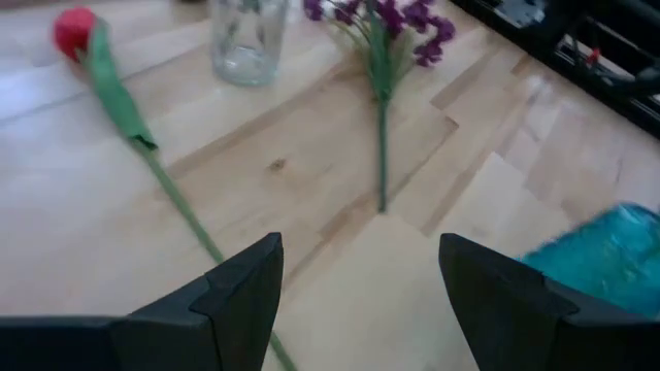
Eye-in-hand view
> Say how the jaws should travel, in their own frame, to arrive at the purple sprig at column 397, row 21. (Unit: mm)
66 right, 109 up, 348 forward
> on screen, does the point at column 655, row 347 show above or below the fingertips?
Below.
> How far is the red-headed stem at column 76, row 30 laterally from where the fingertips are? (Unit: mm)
204 left
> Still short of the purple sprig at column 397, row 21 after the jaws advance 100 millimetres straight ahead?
Yes.
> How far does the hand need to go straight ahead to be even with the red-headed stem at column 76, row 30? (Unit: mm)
178
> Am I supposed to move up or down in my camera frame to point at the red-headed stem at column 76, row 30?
up
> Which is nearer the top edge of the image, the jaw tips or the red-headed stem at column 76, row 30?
The red-headed stem at column 76, row 30.
